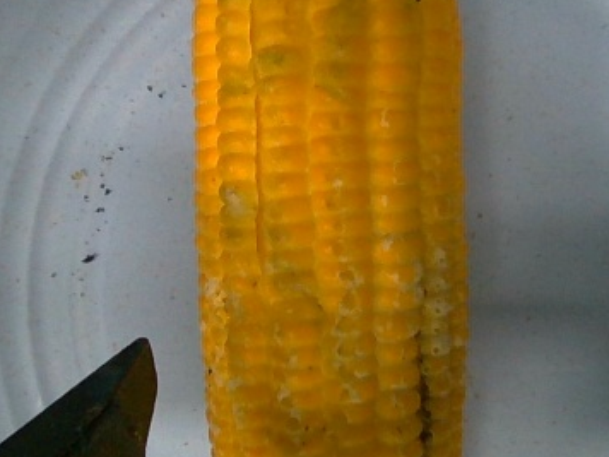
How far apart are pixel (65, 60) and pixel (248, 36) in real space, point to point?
Taking depth into account, pixel (65, 60) and pixel (248, 36) are 6.0 centimeters apart.
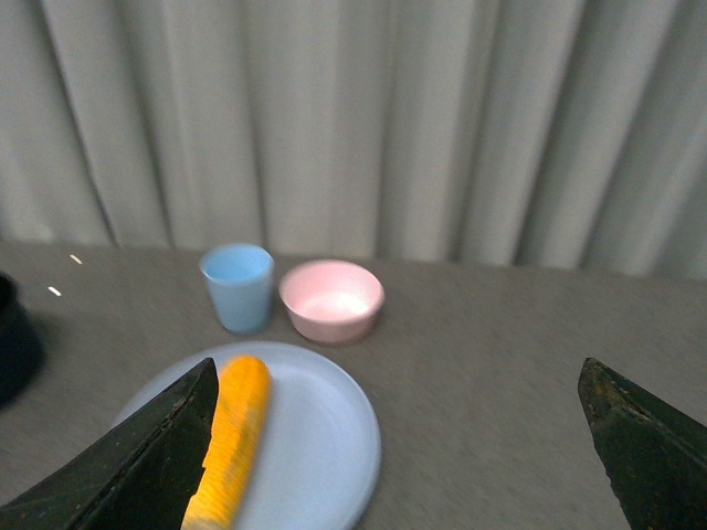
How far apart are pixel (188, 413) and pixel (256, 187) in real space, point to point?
Taking depth into account, pixel (188, 413) and pixel (256, 187) are 56.7 centimeters apart.
